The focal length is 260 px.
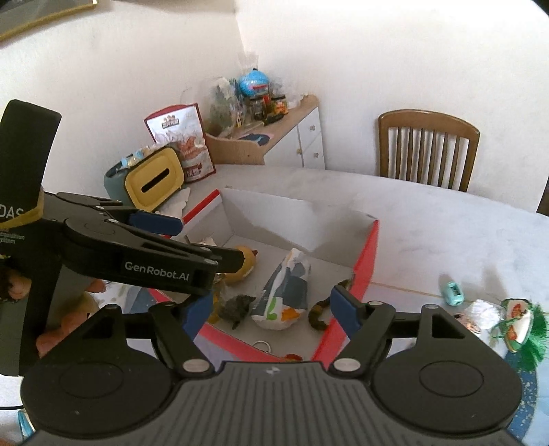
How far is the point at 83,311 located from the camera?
5.45 inches

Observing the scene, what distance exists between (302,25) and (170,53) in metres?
0.60

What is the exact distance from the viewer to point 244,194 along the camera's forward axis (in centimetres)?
42.0

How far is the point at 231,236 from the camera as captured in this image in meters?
0.50

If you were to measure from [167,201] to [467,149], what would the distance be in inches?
44.97

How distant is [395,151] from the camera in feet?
3.29

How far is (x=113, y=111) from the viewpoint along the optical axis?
1.997 feet

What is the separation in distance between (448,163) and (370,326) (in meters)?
1.16

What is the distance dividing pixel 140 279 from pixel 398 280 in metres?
0.36

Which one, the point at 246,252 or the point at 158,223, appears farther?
the point at 246,252

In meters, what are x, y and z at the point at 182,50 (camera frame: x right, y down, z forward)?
(-0.342, -0.678, 0.759)

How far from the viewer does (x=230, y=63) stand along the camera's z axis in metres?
1.01

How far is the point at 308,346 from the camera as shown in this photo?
1.001 ft

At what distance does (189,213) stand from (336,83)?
0.98 m

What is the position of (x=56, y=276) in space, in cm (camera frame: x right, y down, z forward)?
(-13.7, 3.0, 11.8)

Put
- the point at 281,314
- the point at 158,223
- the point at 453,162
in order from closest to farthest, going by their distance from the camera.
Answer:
the point at 158,223
the point at 281,314
the point at 453,162

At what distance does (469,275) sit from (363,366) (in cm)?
39.8

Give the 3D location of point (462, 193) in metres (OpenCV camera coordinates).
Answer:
(0.434, -0.082, 0.464)

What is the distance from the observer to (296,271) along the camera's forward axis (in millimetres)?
338

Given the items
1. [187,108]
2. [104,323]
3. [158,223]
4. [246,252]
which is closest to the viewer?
[104,323]

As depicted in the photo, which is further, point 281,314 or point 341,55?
point 341,55

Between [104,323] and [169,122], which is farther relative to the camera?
[169,122]

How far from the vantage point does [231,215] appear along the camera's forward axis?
47.1 cm
